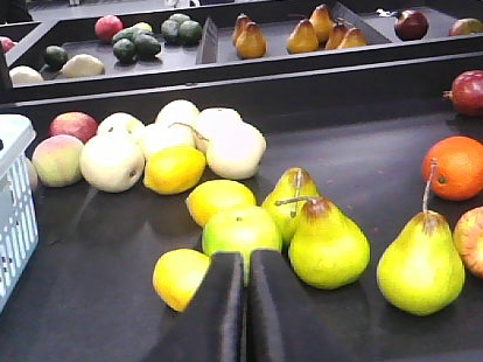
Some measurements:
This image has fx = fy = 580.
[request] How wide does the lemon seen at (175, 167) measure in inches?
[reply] 3.1
